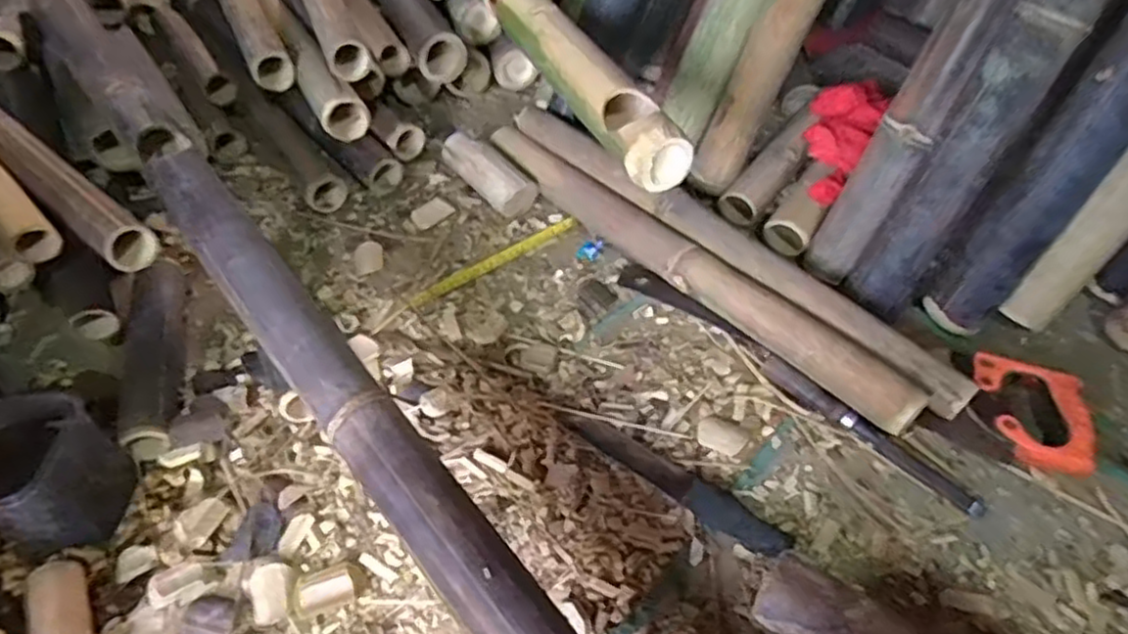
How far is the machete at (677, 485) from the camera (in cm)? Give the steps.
Edges: (571, 415), (780, 553)
True span ≈ 24.7 cm
Apparent span = √((780 − 571)² + (553 − 415)²) = 250 px
Focal length ≈ 720 px
Depth = focal length × true span / apparent span = 720 × 24.7 / 250 = 71.1 cm
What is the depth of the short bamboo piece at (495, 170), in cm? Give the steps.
Edges: (447, 137), (529, 209)
True span ≈ 15.3 cm
Apparent span = √((529 − 447)² + (209 − 137)²) = 109 px
Depth = focal length × true span / apparent span = 720 × 15.3 / 109 = 101.1 cm
